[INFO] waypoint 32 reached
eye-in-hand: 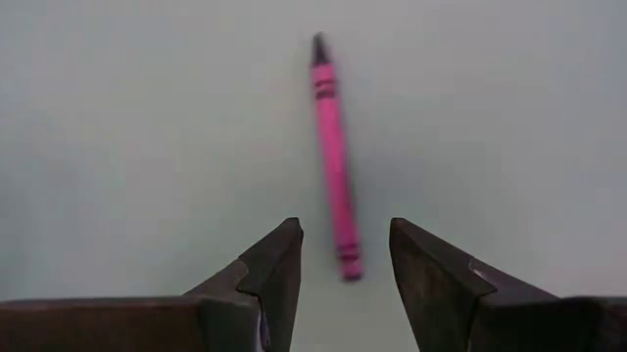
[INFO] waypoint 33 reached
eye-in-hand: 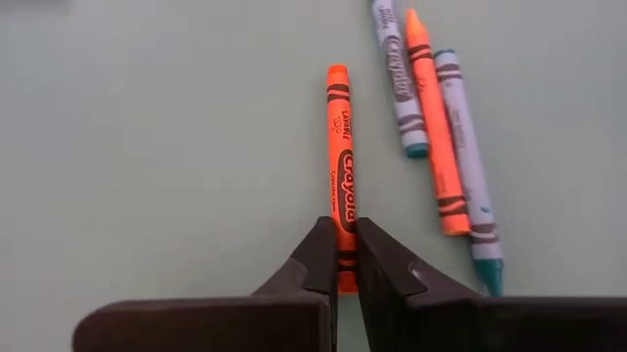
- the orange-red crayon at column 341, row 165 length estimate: 3.2 inches
